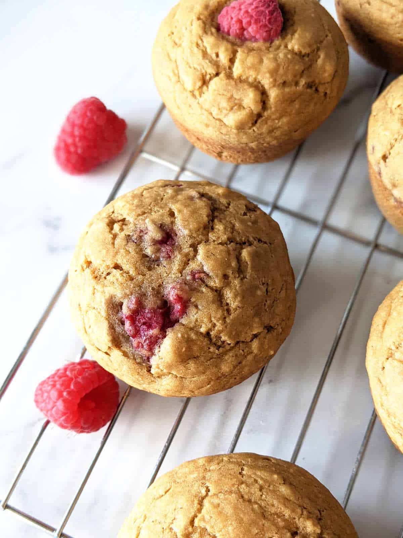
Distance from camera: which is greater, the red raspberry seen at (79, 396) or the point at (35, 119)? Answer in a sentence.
Out of the red raspberry seen at (79, 396) and the point at (35, 119), the one further from the camera is the point at (35, 119).
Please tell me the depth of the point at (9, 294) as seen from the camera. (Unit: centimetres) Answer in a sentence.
The point at (9, 294) appears at a camera distance of 26.6 centimetres.
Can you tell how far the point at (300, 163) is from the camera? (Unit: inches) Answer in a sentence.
The camera is separated from the point at (300, 163) by 10.7 inches.
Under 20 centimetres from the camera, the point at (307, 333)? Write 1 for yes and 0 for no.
0
